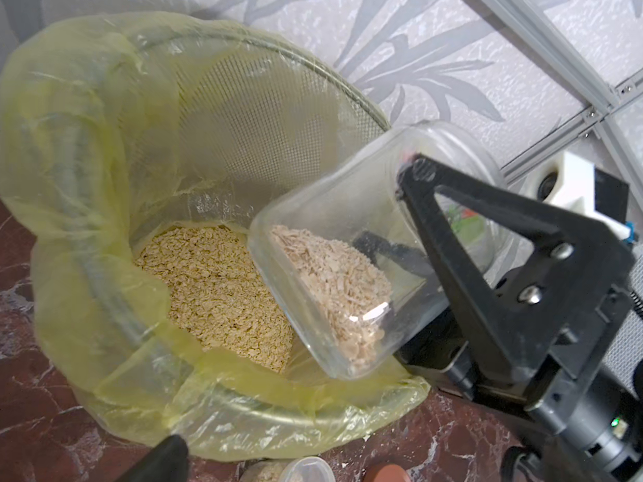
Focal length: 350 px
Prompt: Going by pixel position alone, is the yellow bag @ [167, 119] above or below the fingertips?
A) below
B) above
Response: B

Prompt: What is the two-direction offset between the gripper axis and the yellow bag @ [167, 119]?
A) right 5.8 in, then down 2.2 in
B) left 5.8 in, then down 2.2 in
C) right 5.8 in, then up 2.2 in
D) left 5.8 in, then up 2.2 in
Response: D

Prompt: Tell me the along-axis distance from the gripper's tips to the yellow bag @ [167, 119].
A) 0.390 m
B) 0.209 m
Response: B

